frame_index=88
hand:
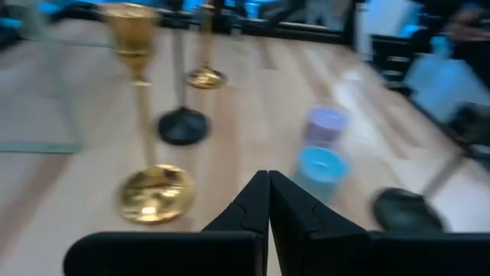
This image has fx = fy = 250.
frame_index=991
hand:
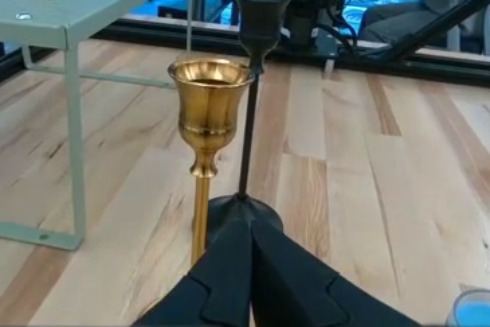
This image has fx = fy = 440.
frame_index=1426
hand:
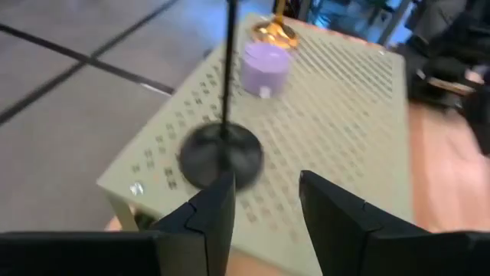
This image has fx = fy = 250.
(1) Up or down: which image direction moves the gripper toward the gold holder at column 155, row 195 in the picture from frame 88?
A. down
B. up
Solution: A.
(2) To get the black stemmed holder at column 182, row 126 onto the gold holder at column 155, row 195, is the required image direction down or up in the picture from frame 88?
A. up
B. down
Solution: B.
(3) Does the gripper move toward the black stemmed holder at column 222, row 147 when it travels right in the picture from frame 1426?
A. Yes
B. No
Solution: B.
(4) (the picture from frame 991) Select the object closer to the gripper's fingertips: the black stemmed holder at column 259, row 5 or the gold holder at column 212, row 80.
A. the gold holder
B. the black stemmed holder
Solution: A.
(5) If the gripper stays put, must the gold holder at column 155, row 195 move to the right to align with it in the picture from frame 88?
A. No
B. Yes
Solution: B.
